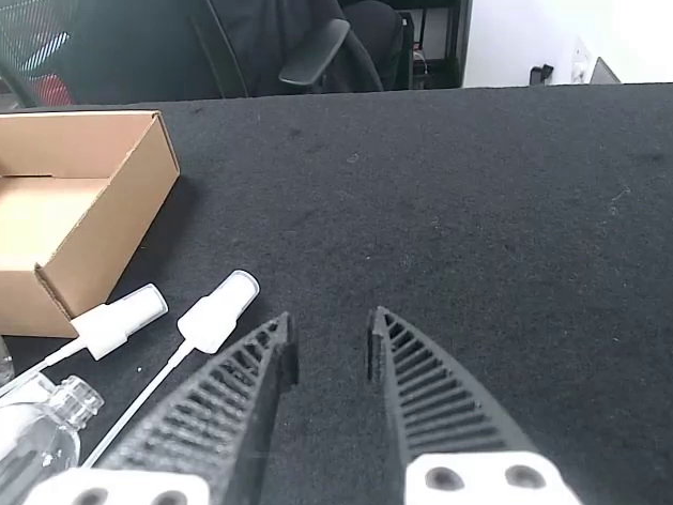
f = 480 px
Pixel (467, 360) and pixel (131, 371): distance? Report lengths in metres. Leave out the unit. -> 0.159
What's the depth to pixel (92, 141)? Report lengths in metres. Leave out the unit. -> 0.336
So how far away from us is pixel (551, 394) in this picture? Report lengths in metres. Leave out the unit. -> 0.211
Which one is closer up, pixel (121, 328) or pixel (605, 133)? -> pixel (121, 328)
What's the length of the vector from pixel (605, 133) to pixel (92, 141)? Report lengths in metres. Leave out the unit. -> 0.353
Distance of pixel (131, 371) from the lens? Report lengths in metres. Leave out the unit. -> 0.235
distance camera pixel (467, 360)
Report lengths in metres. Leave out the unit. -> 0.225
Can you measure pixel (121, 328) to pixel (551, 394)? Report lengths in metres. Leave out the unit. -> 0.200
